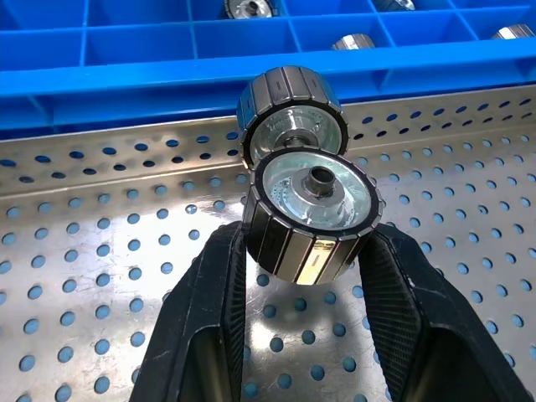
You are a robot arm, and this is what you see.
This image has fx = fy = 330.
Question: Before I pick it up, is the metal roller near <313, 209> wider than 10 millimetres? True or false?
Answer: true

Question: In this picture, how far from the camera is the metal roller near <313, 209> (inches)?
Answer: Somewhere near 3.3 inches.

